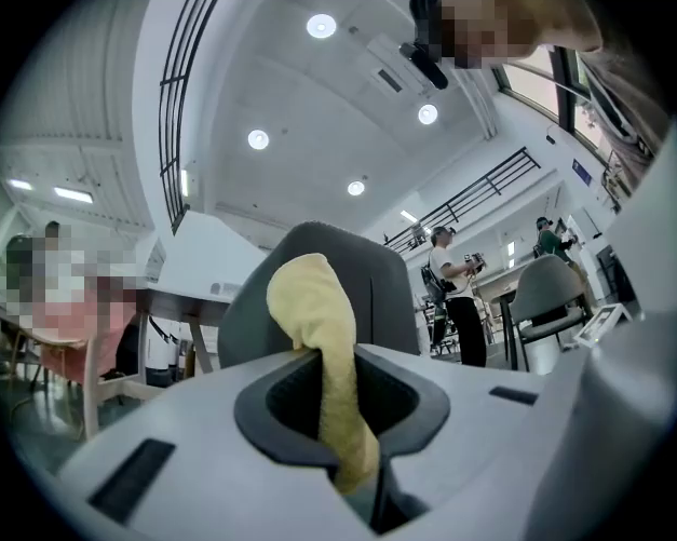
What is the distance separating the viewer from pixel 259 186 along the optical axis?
5579 mm

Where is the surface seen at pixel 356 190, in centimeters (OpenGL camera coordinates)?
(59.8, 259.8, -494.1)

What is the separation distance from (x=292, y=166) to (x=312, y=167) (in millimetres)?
733

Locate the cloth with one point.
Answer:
(307, 301)

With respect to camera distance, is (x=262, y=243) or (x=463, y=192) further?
(x=262, y=243)

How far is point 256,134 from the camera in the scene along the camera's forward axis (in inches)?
119.17

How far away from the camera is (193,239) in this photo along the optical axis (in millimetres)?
3034

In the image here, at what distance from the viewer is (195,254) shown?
2962 mm

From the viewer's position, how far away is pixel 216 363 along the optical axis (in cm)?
209.3

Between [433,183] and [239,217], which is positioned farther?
[239,217]

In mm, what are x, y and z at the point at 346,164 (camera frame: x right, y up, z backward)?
(271, 3748, -5142)

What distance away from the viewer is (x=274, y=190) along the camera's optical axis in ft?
19.243

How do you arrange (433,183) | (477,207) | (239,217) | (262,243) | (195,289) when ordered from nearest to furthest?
1. (195,289)
2. (477,207)
3. (433,183)
4. (239,217)
5. (262,243)

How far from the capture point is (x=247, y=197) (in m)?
5.912

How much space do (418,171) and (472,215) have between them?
2863mm

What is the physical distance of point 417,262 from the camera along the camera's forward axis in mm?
4395

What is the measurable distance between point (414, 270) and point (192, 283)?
5598 millimetres

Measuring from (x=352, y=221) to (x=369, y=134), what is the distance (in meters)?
3.808
